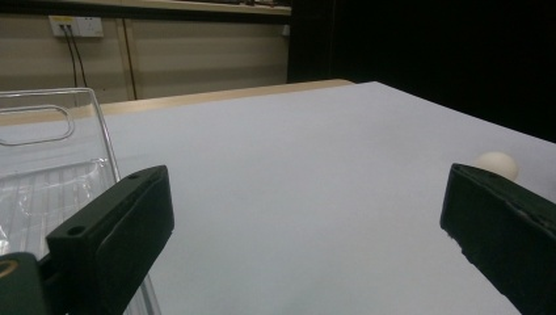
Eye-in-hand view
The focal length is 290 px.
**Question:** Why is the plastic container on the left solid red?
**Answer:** It isn't red; it's clear.

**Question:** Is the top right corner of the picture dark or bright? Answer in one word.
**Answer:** Dark

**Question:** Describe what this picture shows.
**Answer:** Two dark gripper fingers reach over a table with a pale white surface, with a clear plastic container on the left and a small round whitish object on the right.

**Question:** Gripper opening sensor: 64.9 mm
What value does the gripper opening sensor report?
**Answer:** The gripper opening sensor reports 64.9 mm.

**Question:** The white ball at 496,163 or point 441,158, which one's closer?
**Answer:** white ball at 496,163

